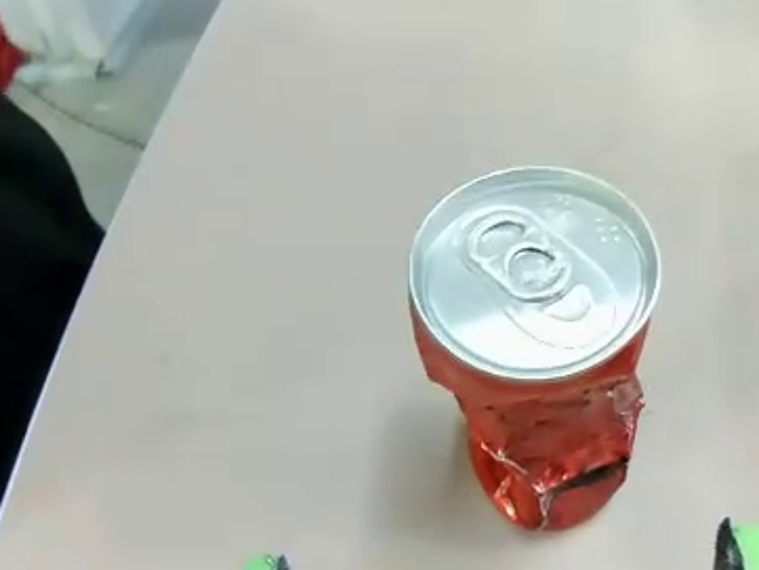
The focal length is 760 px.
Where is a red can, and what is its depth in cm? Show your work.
Location: (535, 261)
Edges: (419, 348), (642, 348)
Span in pixels = 642 - 419 = 223 px
True span ≈ 4.5 cm
Distance from the camera = focal length * true span / span in pixels = 760 * 4.5 / 223 = 15.3 cm
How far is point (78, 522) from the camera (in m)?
0.255
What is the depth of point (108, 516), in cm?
25.5
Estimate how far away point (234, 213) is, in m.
0.316
